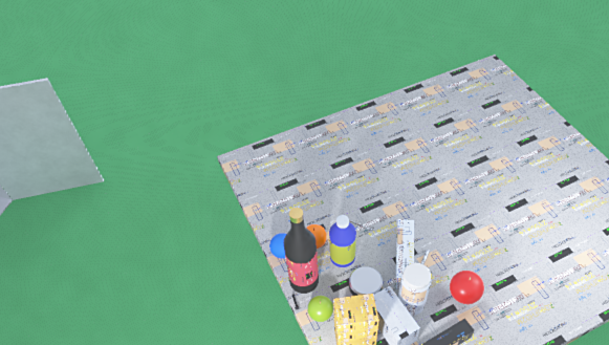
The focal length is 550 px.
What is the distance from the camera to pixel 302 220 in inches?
46.80

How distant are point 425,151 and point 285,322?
1.012m

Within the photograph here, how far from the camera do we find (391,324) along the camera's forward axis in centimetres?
123.8

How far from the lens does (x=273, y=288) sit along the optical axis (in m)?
2.364

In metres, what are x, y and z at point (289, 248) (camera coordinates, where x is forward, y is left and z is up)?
(1.243, 0.032, -0.173)

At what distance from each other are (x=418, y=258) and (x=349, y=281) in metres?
0.206

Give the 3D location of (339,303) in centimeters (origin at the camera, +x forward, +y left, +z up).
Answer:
(118.3, -7.6, -28.7)

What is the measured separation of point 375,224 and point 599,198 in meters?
0.642

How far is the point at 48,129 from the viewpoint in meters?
2.487

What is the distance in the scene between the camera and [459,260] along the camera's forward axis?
1.419 metres

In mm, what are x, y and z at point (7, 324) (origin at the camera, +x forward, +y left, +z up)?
(2333, 1247, -643)

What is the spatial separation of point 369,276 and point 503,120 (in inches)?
29.04

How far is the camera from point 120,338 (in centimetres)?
226.2

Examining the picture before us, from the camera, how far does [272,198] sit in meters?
1.586

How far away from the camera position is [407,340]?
4.083 feet

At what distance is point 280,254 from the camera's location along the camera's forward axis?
1.415 m

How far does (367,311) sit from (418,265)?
17.6cm
